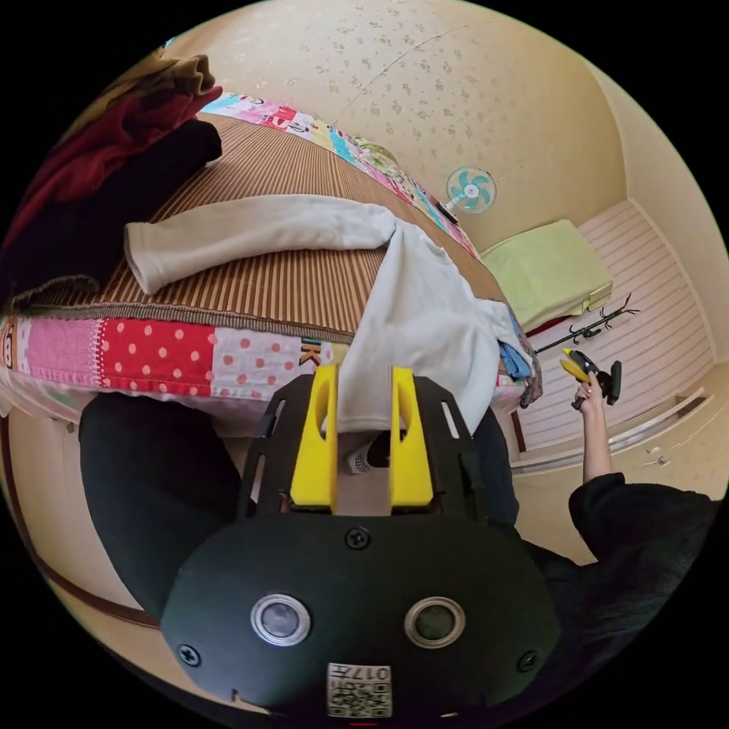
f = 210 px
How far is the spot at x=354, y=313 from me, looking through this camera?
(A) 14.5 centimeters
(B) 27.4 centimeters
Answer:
B
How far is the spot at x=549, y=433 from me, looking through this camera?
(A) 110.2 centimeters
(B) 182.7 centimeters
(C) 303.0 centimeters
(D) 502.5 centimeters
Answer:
B
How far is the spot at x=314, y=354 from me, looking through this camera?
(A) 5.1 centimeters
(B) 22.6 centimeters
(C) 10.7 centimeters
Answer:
B
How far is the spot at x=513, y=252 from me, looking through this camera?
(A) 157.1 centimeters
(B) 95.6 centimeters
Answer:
A
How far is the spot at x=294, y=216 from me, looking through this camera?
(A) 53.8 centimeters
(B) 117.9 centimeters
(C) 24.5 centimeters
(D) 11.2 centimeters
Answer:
C
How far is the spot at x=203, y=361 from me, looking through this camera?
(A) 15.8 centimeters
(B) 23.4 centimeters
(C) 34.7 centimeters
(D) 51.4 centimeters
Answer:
A
